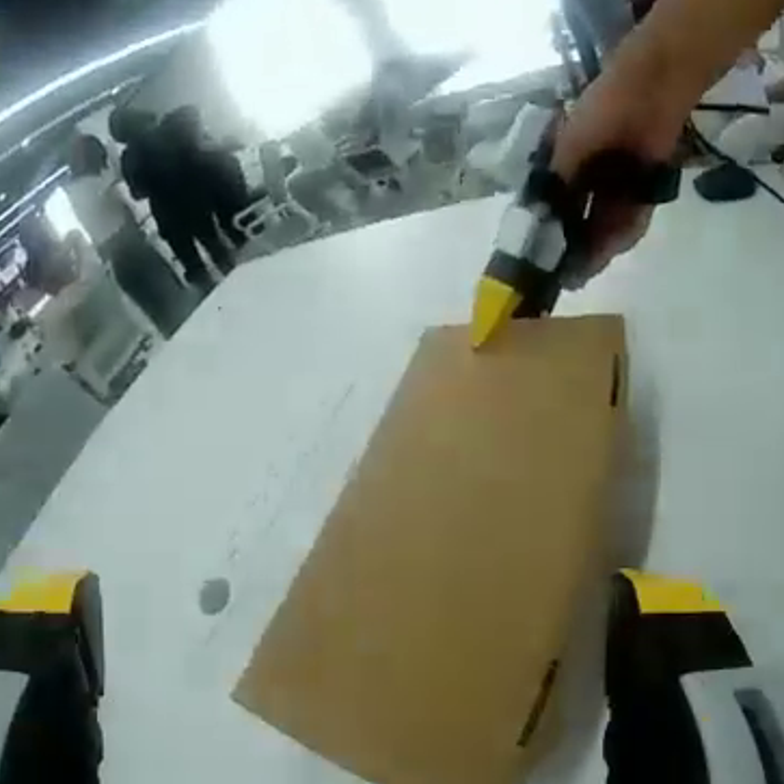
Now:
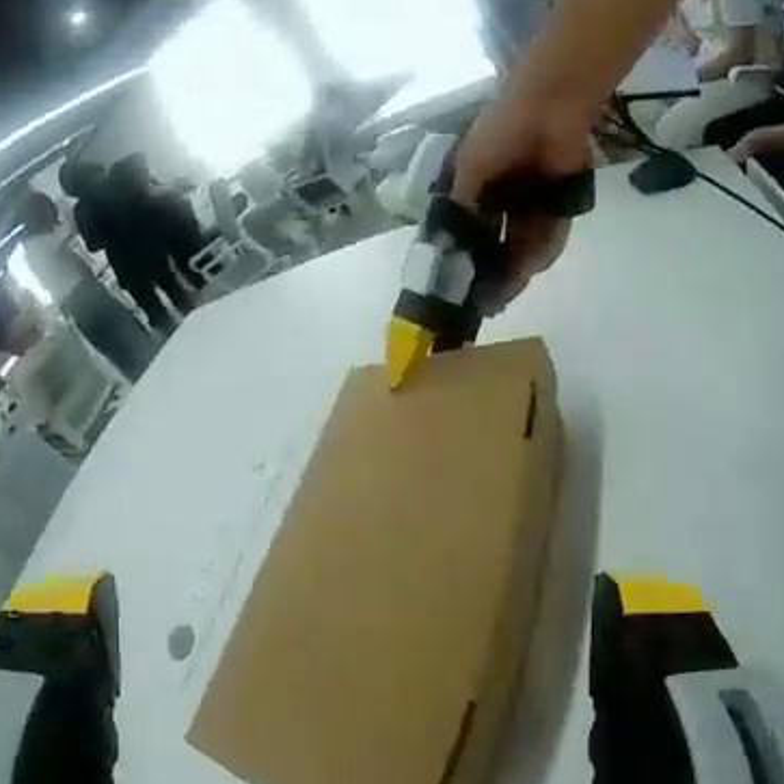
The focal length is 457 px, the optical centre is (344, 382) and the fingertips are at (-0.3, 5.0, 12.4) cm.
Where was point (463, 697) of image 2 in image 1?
[544, 656]
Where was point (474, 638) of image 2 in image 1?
[555, 597]
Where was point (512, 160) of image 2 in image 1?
[607, 142]
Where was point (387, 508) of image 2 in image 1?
[468, 464]
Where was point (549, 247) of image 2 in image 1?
[632, 230]
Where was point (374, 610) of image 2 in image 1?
[453, 565]
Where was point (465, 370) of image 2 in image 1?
[543, 339]
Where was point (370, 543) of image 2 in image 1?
[449, 497]
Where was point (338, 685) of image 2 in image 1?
[411, 642]
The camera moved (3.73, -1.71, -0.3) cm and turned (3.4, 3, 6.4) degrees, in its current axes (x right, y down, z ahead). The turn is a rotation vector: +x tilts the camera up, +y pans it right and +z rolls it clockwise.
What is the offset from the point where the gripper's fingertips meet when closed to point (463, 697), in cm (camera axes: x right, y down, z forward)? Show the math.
Same point in image 1: (544, 656)
Lens distortion: too large to triangulate
Estimated depth ≈ 15.2 cm
Right of the camera ≈ 4.9 cm
Down from the camera ≈ 13.1 cm
From the fingertips = (right, down, depth) - fingertips = (4.9, 13.1, 15.2) - (-0.3, 5.0, 12.4) = (5.2, 8.1, 2.8) cm
Between the fingers? no
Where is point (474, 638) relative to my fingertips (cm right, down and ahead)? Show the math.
Same point in image 1: (555, 597)
Lens distortion: too large to triangulate
Estimated depth ≈ 17.0 cm
Right of the camera ≈ 5.6 cm
Down from the camera ≈ 11.1 cm
From the fingertips = (right, down, depth) - fingertips = (5.6, 11.1, 17.0) - (-0.3, 5.0, 12.4) = (5.9, 6.1, 4.6) cm
Between the fingers? no
